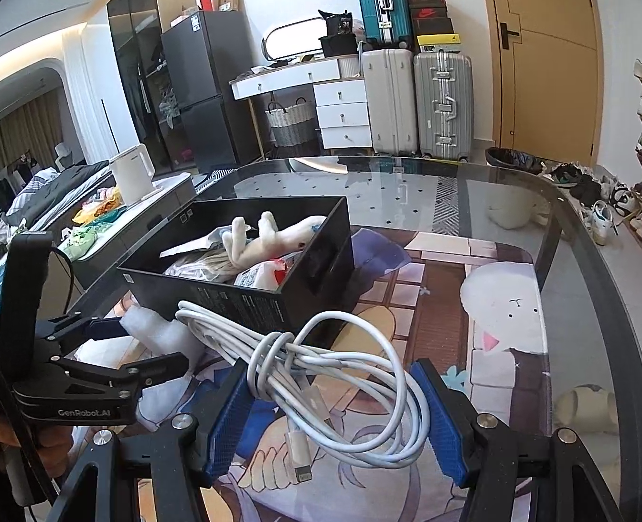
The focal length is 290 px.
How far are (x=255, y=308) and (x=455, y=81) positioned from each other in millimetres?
1775

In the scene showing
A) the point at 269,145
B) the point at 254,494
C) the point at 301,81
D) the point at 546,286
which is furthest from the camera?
the point at 269,145

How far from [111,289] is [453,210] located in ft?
1.602

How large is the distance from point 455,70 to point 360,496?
1849 millimetres

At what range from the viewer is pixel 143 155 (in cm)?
101.3

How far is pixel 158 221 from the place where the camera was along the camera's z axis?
98.4 centimetres

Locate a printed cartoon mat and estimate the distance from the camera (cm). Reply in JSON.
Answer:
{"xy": [502, 323], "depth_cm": 19.4}

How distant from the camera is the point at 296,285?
0.169m

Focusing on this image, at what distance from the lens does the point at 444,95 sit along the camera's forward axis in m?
1.416

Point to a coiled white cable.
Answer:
(320, 366)

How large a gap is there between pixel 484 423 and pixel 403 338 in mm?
142

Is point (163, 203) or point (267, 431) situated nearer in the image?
point (267, 431)

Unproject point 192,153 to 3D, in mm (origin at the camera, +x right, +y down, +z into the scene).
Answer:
(-1226, -1049, 2480)

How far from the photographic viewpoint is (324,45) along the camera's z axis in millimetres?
1542

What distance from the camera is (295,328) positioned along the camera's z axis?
170 mm

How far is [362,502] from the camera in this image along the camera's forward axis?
116 mm

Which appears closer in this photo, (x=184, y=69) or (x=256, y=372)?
(x=256, y=372)

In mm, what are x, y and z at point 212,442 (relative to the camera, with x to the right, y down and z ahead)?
(-29, 47, 62)

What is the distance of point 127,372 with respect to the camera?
5.64 inches
